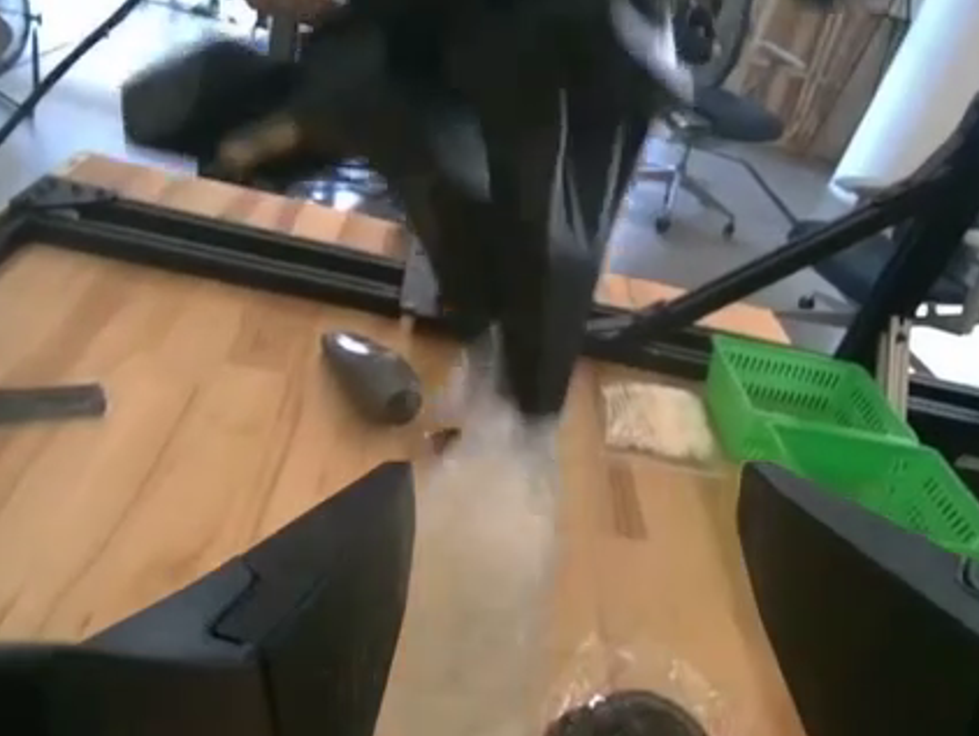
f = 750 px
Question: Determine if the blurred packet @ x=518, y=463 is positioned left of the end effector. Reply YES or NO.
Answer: YES

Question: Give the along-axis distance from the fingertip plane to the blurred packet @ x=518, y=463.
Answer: 3.7 cm

